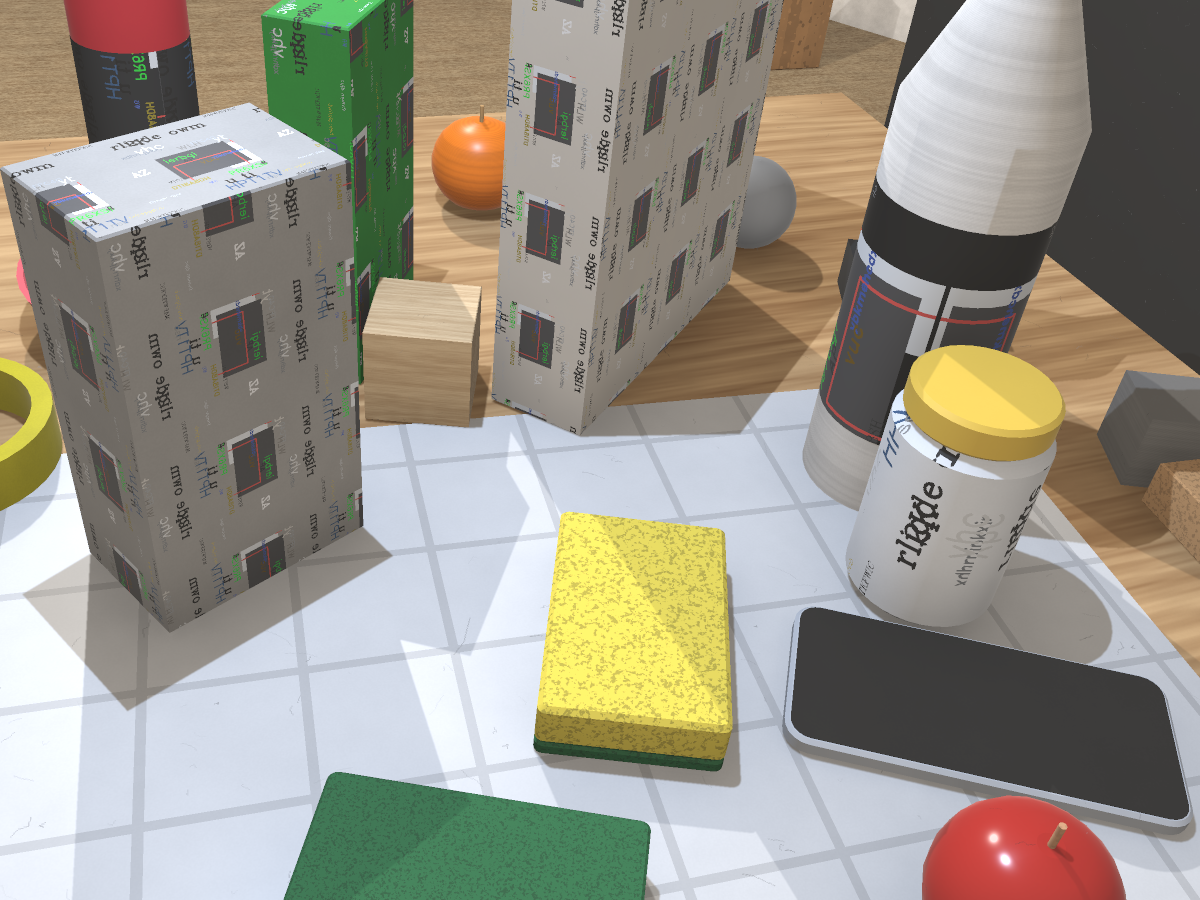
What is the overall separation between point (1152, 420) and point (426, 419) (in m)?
0.350

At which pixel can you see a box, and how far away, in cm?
(199, 348), 39.8 cm

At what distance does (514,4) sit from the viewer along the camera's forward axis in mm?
472

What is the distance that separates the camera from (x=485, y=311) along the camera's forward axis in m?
0.660

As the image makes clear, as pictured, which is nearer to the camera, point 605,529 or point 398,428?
point 605,529

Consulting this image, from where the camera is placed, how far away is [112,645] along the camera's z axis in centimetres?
44.9

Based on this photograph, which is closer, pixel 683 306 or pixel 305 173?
pixel 305 173

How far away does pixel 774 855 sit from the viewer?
40.7 cm

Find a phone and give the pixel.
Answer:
[985,719]

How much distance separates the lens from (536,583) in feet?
1.632

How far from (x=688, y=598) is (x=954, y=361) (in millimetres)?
141

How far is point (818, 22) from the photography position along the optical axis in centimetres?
307.4

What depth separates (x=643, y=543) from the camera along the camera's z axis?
1.594 ft

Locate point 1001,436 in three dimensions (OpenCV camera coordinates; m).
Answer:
(0.147, -0.005, 0.433)

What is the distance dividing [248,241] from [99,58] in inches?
11.34

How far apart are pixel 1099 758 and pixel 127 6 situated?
1.844ft

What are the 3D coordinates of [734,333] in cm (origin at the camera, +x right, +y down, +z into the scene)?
(7.6, -6.6, 66.8)

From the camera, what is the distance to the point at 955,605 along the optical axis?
0.485m

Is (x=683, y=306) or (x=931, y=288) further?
(x=683, y=306)
